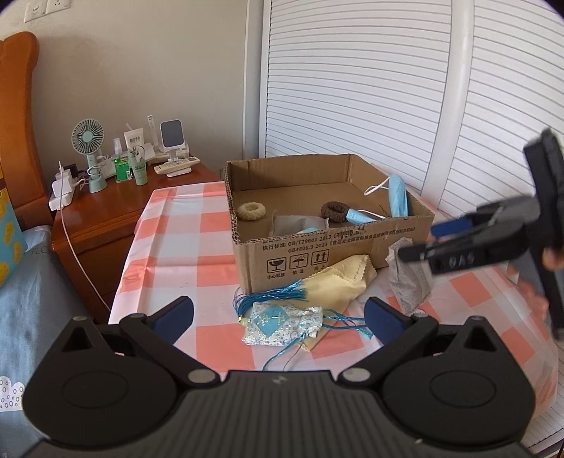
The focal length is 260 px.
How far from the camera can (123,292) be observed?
0.28 metres

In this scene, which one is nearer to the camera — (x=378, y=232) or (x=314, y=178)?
(x=378, y=232)

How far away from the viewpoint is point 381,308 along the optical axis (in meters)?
0.12

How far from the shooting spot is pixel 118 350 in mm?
79

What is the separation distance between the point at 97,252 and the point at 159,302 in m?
0.38

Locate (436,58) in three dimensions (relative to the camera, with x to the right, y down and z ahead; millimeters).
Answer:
(345, -393, 404)

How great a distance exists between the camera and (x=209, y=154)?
1.02 metres

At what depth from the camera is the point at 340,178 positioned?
1.701 ft

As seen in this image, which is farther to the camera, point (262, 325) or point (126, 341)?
point (262, 325)

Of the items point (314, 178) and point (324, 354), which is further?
point (314, 178)

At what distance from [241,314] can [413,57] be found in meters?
0.63

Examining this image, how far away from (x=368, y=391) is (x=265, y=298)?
239 millimetres

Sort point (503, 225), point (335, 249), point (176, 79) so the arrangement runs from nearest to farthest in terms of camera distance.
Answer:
point (503, 225) < point (335, 249) < point (176, 79)

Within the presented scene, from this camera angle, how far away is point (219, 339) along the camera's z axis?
24.5 cm

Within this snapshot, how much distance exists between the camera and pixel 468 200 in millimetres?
447

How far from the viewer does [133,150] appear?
58.3 centimetres

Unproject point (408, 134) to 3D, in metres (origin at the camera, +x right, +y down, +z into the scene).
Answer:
(0.311, -0.247, 0.550)

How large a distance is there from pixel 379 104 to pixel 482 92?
290 millimetres

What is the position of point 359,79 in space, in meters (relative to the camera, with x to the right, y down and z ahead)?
(0.214, -0.425, 0.599)

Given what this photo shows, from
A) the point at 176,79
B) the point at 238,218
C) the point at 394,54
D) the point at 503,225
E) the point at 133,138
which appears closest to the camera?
the point at 503,225

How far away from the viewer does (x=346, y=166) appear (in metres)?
0.51

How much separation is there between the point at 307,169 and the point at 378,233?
24.6 centimetres

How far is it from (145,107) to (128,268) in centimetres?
72.1
